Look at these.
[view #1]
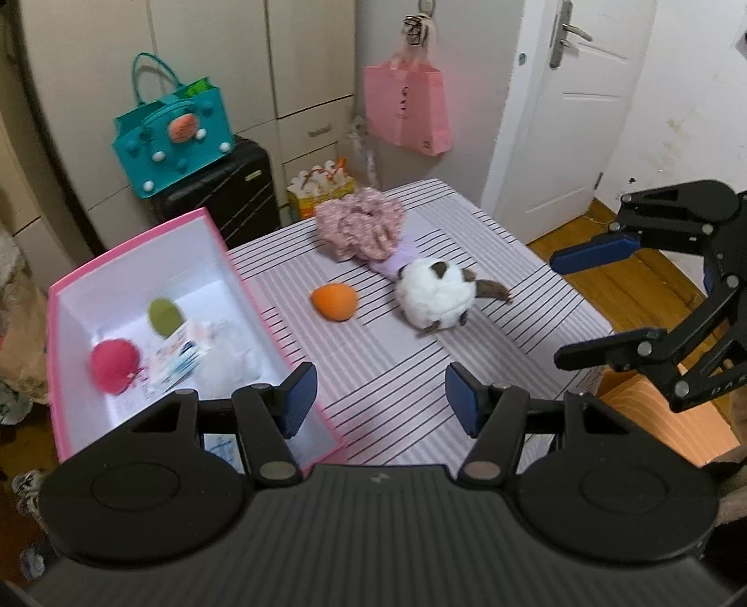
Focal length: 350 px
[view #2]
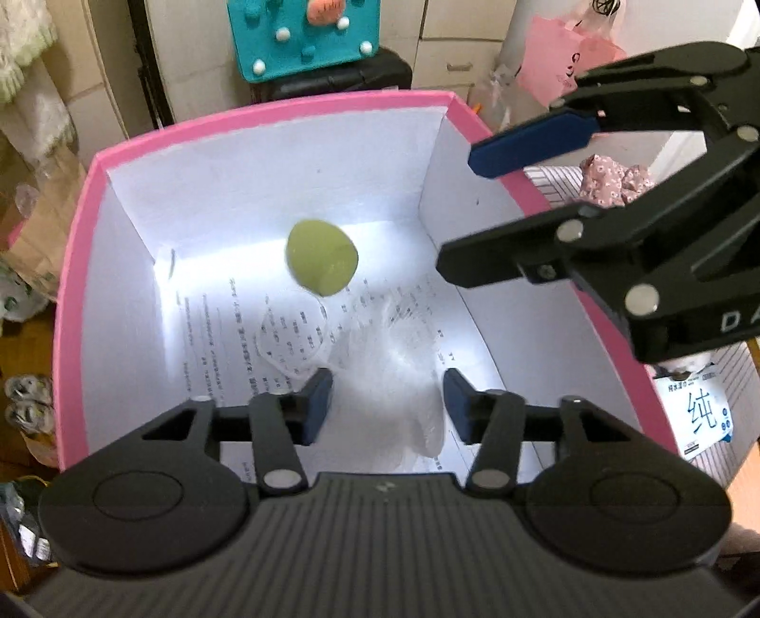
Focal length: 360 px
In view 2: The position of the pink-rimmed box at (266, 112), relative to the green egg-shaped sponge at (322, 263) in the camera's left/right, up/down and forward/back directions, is 2.3 centimeters to the left, 7.3 centimeters up and 5.1 centimeters back.
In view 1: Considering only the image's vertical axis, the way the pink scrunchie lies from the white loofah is up.
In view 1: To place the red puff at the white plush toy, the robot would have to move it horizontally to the right in the image.
